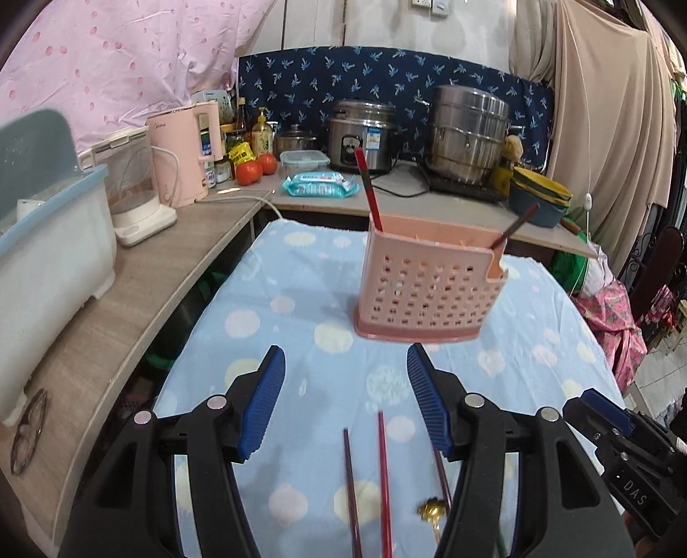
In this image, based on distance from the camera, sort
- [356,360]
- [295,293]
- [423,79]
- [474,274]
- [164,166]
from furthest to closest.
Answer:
[423,79] > [164,166] > [295,293] > [356,360] > [474,274]

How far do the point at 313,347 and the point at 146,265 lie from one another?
311mm

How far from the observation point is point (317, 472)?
0.666ft

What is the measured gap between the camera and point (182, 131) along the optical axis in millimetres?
464

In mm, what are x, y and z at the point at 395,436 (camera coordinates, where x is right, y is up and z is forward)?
(53, -160, 238)

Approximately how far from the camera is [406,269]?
28.2 centimetres

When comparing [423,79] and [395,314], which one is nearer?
[395,314]

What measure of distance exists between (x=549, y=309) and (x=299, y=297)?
1.551 feet

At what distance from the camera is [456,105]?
644 mm

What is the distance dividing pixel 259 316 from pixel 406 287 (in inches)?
7.67

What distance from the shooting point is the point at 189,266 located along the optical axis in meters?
0.368

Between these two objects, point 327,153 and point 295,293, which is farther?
point 327,153

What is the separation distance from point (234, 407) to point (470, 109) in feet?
2.902

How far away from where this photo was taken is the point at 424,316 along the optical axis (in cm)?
32.0

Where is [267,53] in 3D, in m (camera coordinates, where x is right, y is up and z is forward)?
(-0.334, 0.988, 0.842)

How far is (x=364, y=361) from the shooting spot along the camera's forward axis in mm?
313

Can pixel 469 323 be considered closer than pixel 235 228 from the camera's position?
Yes

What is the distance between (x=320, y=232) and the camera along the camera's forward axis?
1.836 feet

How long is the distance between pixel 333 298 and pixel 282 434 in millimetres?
212

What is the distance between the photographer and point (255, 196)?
608 mm

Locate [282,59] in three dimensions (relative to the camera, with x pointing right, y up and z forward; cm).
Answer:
(-26.5, 94.8, 86.1)

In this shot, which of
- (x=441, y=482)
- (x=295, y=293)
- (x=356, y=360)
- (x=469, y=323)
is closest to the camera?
(x=441, y=482)

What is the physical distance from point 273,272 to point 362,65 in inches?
38.89
